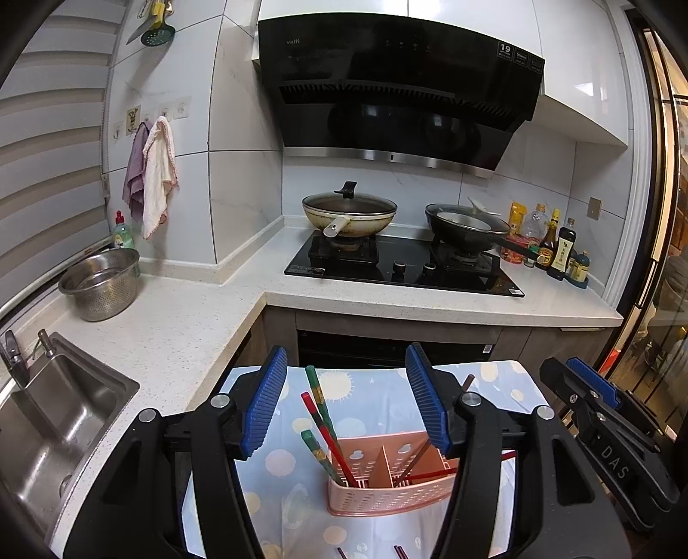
Question: Distance of the pink caddy at (386, 495) relative to point (453, 453)? Roughly is fine.
Answer: about 0.22 meters

Question: What depth would a depth sensor at the camera report for point (463, 196)? Roughly is fine.
Answer: about 1.05 meters

Question: The pink caddy at (386, 495) is less than 0.1 meters from camera, true?
Answer: no

